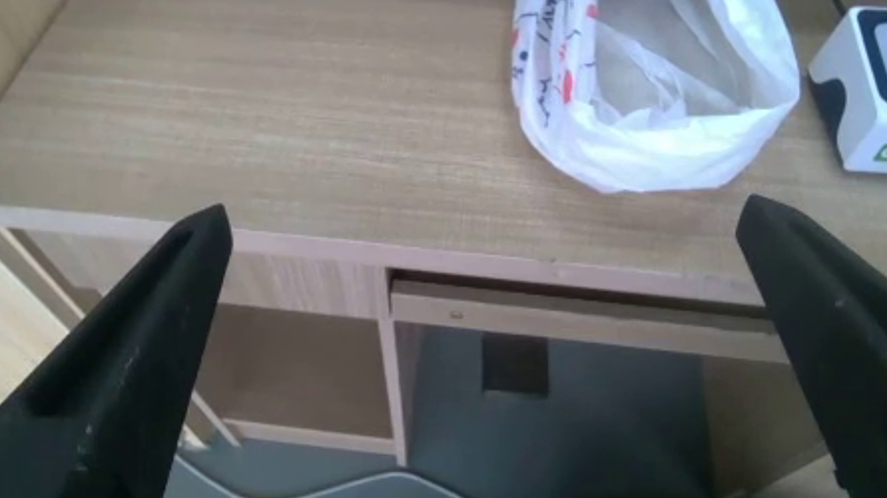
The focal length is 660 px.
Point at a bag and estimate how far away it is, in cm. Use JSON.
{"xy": [656, 80], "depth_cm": 52.6}
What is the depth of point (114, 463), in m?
0.081
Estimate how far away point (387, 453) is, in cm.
106.0
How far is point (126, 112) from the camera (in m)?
0.505
